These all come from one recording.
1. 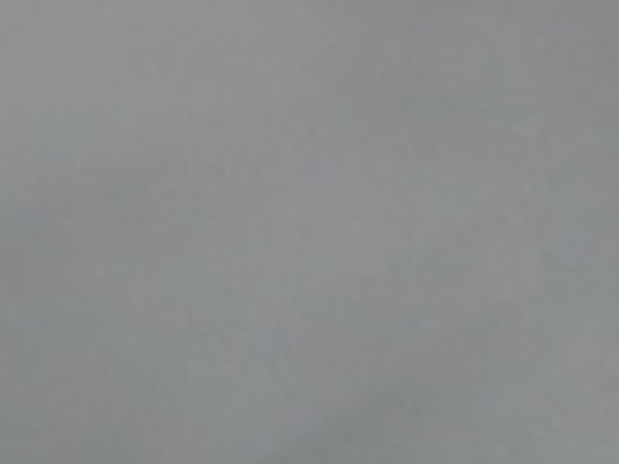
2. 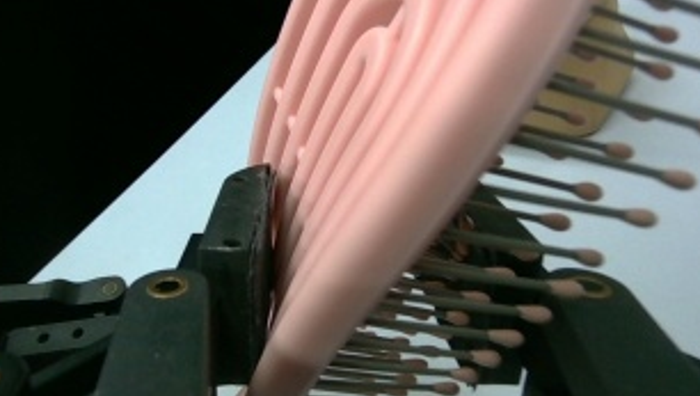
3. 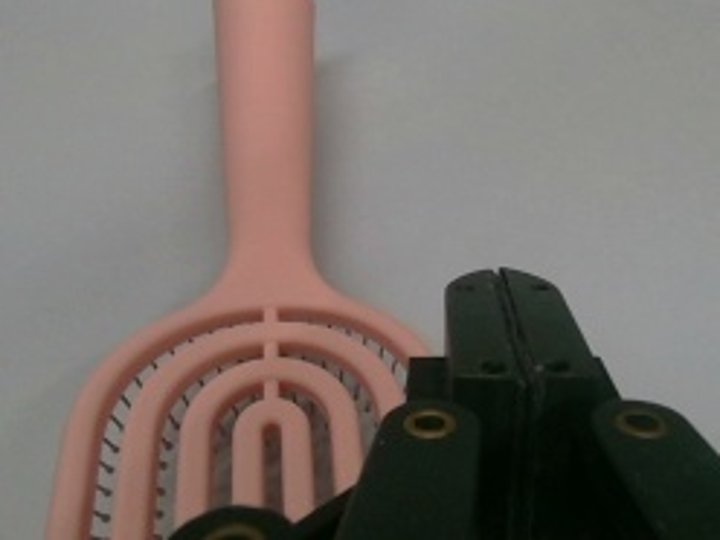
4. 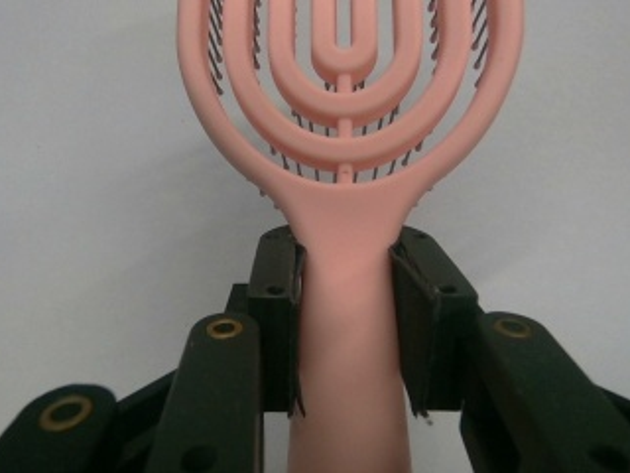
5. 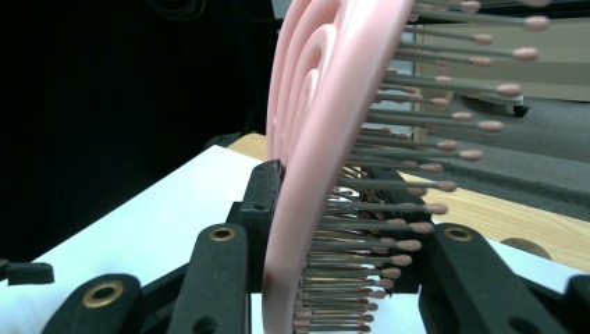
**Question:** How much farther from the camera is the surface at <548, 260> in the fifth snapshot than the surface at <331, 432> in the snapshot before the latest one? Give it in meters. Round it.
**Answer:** 0.23 m

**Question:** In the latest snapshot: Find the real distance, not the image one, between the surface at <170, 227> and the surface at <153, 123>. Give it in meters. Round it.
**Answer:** 0.99 m

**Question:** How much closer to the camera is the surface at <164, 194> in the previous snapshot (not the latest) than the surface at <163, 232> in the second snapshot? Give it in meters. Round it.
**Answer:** 0.25 m

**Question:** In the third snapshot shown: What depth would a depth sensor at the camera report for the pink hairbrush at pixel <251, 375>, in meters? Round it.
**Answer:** 0.13 m

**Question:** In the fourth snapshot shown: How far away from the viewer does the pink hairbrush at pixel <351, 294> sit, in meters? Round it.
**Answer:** 0.08 m

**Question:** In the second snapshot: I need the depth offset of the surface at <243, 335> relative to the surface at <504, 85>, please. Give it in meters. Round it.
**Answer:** 0.03 m

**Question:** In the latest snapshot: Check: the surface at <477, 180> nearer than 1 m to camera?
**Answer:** no

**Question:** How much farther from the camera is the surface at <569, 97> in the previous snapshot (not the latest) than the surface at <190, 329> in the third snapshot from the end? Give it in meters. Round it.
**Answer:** 0.06 m

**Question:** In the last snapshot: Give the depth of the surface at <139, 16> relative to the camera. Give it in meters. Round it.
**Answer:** 1.16 m

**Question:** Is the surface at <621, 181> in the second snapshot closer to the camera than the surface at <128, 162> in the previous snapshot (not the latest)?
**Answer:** no

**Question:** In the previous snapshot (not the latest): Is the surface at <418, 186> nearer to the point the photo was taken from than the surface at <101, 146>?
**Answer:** yes

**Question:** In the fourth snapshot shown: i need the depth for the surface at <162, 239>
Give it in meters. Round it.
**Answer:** 0.16 m

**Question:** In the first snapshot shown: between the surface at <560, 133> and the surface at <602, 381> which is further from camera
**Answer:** the surface at <560, 133>

